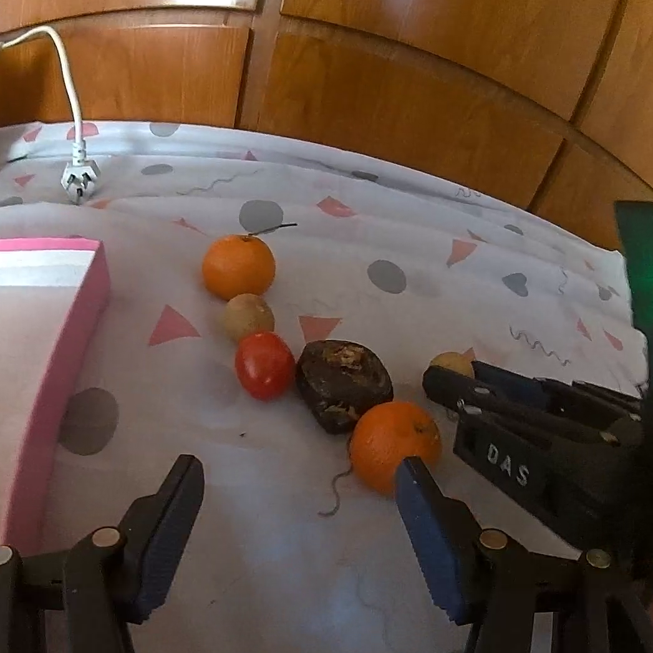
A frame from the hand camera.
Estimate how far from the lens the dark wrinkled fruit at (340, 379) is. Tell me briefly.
Around 6.4 in.
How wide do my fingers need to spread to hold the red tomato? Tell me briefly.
1.0 in, roughly.
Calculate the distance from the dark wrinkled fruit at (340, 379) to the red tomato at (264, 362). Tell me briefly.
It's about 1.3 in.
